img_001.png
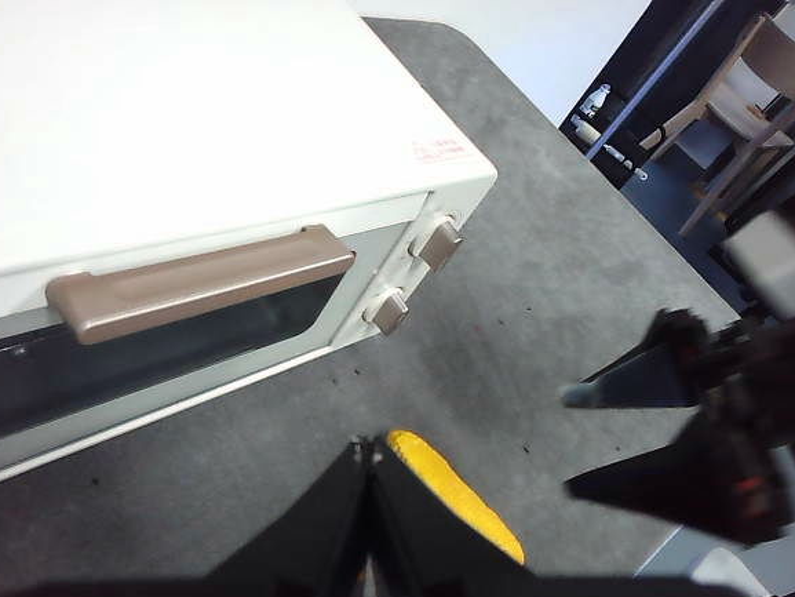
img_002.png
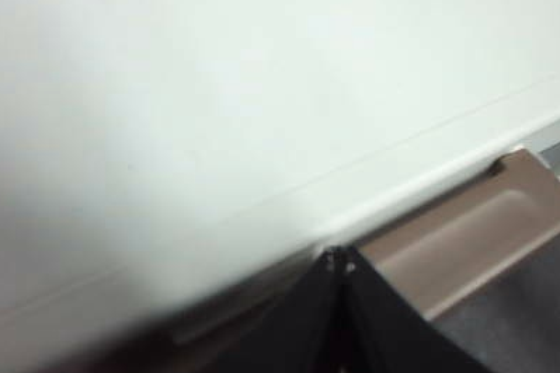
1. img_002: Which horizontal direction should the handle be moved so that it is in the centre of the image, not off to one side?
Left.
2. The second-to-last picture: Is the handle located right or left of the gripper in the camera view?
Left.
